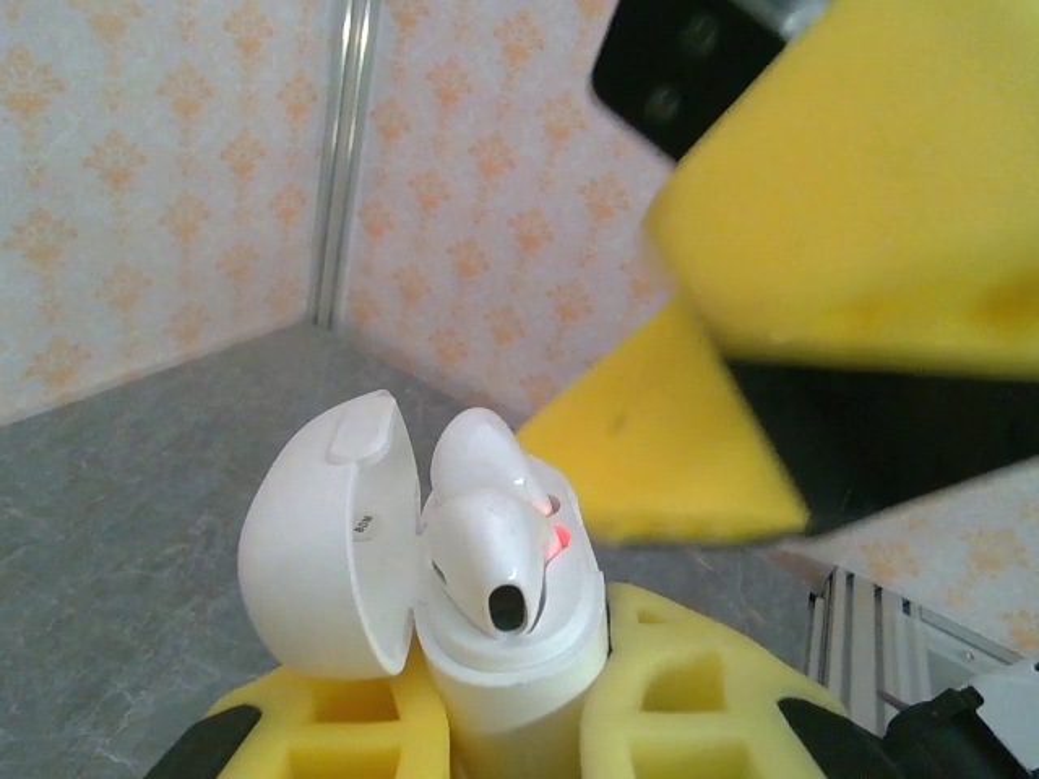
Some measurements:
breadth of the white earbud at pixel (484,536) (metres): 0.012
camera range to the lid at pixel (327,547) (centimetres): 6.1
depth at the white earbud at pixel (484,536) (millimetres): 63
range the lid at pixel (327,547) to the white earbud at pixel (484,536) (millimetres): 15
